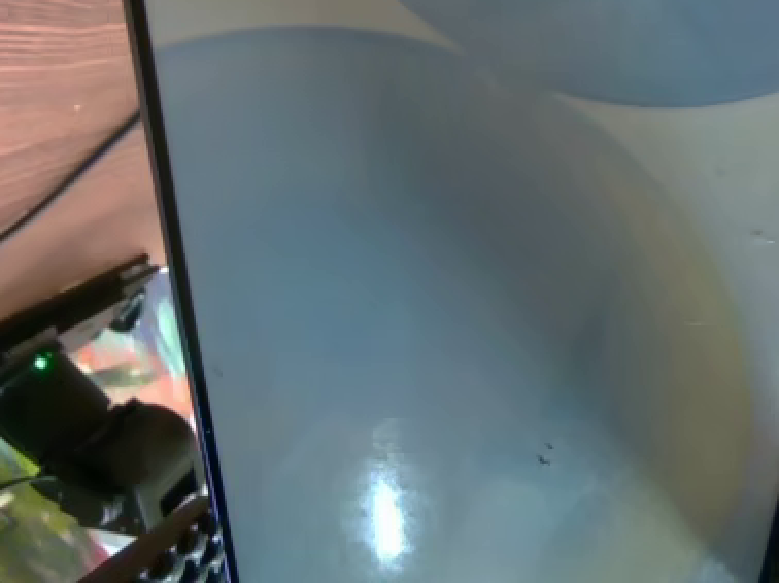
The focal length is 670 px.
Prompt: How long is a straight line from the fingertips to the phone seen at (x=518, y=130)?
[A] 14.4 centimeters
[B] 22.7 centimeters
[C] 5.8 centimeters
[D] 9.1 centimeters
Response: [C]

